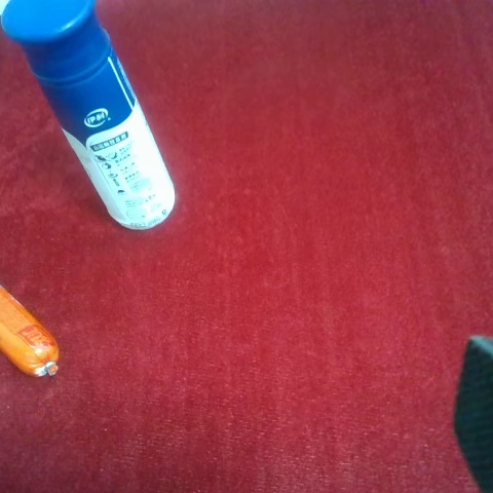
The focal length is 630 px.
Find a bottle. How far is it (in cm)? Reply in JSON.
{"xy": [74, 64], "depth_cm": 33.2}
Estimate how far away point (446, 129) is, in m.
0.465
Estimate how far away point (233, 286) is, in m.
0.426
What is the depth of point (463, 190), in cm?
43.6
